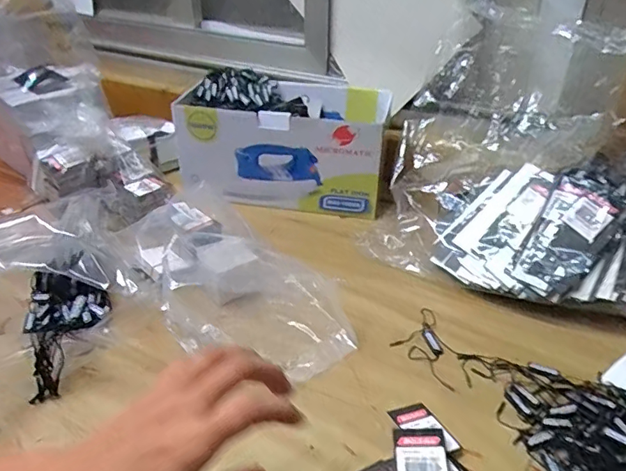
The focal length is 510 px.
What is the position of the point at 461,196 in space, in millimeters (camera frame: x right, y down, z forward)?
(170, -45, 583)

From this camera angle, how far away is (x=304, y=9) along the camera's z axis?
82.2 centimetres

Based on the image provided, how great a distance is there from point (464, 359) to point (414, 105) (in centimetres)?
33.5

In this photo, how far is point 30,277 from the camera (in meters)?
0.506

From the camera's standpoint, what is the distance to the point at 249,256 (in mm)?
510

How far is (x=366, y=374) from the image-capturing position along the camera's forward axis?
0.453m

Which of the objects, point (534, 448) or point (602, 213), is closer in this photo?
point (534, 448)

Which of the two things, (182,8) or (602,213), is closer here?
(602,213)

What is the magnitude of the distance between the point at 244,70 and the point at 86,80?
0.217 meters

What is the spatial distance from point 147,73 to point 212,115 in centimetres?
29.9

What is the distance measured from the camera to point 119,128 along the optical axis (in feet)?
2.335

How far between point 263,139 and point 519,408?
416 mm

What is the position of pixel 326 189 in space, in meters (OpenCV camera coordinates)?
(0.018, -0.060, 0.660)

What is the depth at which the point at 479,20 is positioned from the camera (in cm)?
62.8

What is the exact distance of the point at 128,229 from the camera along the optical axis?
1.812ft

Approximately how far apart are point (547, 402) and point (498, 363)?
0.054 meters

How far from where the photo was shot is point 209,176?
0.690 metres

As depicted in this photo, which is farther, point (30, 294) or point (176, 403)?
point (30, 294)

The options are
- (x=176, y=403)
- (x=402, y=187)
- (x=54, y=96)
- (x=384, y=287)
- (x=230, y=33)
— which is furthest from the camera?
(x=230, y=33)

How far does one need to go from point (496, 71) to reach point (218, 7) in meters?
0.595

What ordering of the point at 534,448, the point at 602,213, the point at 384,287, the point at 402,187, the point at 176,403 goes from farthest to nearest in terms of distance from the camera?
the point at 402,187
the point at 384,287
the point at 602,213
the point at 534,448
the point at 176,403

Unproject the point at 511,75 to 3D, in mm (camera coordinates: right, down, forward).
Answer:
(239, -193, 615)

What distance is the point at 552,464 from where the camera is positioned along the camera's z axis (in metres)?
0.376
